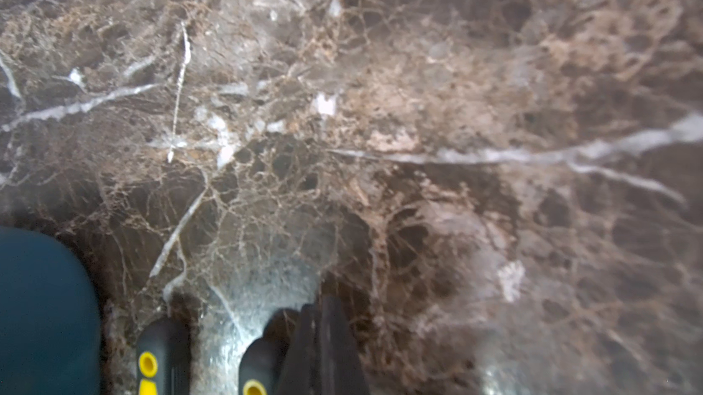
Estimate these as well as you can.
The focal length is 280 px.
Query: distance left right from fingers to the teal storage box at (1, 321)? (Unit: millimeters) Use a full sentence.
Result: The left/right gap between the gripper fingers and the teal storage box at (1, 321) measures 98 mm to the left.
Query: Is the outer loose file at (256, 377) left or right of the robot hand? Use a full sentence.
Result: In this image, the outer loose file at (256, 377) sits on the gripper's left.
